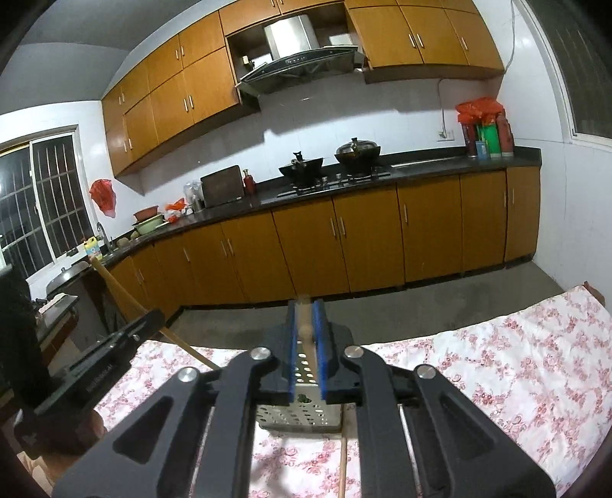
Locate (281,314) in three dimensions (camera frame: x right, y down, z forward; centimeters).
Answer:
(-16.5, 46.5, 165.0)

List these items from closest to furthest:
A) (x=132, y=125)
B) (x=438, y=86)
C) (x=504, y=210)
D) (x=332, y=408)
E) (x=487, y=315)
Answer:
(x=332, y=408), (x=487, y=315), (x=504, y=210), (x=438, y=86), (x=132, y=125)

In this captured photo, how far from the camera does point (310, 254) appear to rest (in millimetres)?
1506

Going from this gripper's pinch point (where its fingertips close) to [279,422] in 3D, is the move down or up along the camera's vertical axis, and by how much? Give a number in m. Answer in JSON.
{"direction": "down", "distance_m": 0.209}

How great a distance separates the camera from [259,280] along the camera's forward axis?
1.660 meters

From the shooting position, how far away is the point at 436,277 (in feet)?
4.684

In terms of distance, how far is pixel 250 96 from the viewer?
1.528 meters

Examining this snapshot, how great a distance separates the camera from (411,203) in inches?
49.56

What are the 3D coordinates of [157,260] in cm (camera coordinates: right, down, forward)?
(-127.9, 9.2, 175.7)

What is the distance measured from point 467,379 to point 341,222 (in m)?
1.180

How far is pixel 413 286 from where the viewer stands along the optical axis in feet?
5.003

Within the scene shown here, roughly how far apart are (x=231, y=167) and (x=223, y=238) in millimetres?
731

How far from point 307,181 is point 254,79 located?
0.814 metres

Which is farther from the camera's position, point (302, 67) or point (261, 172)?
point (261, 172)

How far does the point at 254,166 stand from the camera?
1.903 m

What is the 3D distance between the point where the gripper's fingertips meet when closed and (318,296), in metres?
1.533

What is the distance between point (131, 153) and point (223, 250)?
4.640 ft

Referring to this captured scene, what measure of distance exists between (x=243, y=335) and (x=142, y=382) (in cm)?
114.9

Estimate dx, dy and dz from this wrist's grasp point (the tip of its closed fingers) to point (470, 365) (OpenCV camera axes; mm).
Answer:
(274, 155, 155)

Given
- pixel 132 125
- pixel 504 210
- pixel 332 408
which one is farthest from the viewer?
pixel 132 125

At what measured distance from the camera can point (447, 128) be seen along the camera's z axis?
4.826 feet

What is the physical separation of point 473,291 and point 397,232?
672 mm

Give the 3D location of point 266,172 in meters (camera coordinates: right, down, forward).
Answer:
(-0.324, -0.656, 1.906)

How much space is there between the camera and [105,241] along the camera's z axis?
162.1 cm

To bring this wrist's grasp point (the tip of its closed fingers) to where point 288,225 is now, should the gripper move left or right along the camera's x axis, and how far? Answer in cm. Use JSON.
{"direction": "left", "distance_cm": 10.3}

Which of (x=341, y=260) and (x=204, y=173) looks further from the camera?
(x=204, y=173)

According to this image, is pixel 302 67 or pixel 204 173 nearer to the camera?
pixel 302 67
